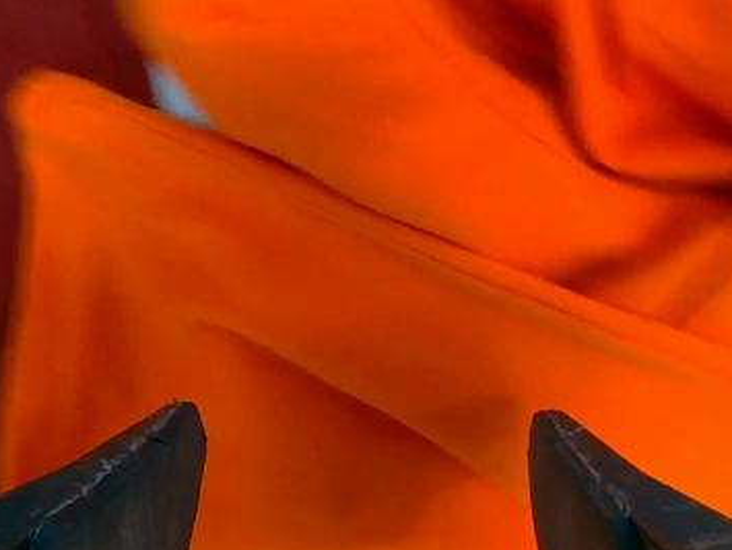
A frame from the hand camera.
[request] Please tell me the depth of point <308, 83> as seen from the camera.
[reply] About 0.157 metres
[request] Please tell me the depth of point <126, 480> as seen from the camera.
[reply] About 0.111 metres
[request] Please tell me the depth of point <302, 153> as seen from the camera.
[reply] About 0.165 metres
[request] Please tell me the depth of point <118, 3> as seen from the camera.
[reply] About 0.192 metres
[request] Please tell me the depth of point <506, 155> as seen from the camera.
[reply] About 0.168 metres
[request] Please tell me the depth of point <619, 11> as seen from the camera.
[reply] About 0.161 metres
[request] How far away does point <23, 382> sit from the point where this was shot?
[reply] About 0.199 metres
